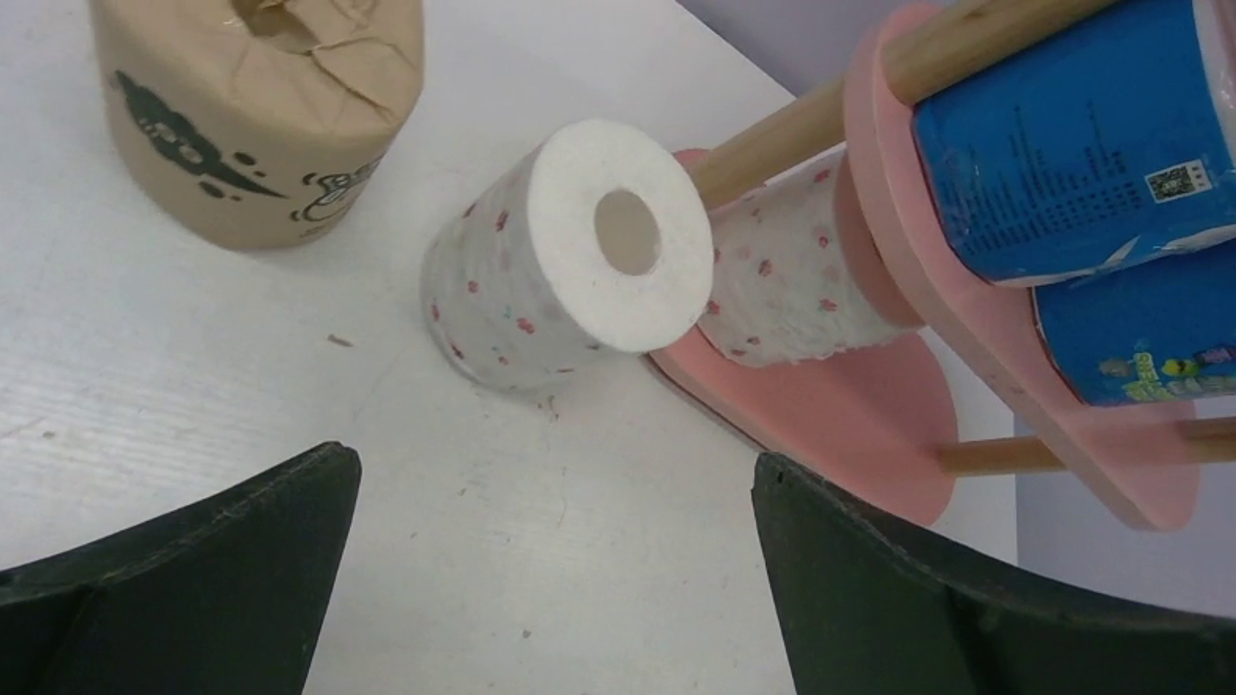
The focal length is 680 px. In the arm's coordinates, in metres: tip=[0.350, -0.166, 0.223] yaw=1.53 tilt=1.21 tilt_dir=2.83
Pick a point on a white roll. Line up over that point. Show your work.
White roll: at (567, 267)
Where the gripper would land: (304, 506)
Error right in the picture ≈ 0.066 m
Error up in the picture ≈ 0.096 m
Picture right, in the arm's axes = (cos(yaw), sin(yaw)) = (cos(1.53), sin(1.53)) = (0.041, 0.999)
Picture up, in the arm's axes = (-sin(yaw), cos(yaw)) = (-0.999, 0.041)
Move = error right × picture right + error up × picture up = 0.066 × (0.041, 0.999) + 0.096 × (-0.999, 0.041) = (-0.093, 0.070) m
Goal = tip + move = (0.350, -0.166) + (-0.093, 0.070) = (0.257, -0.096) m
Length of the move = √((-0.093)² + 0.070²) = 0.116 m
Lined up before the move (within 0.02 m)? 0.116 ≥ 0.02, so no
